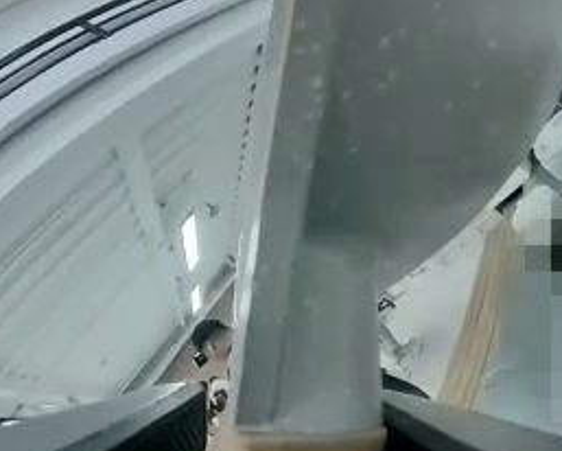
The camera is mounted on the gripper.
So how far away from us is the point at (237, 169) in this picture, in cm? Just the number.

444

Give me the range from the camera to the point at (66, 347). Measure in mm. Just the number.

2926

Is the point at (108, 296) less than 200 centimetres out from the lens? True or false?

false

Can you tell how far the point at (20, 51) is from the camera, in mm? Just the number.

1877

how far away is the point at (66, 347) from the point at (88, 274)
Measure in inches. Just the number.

38

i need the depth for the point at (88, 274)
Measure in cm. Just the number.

268

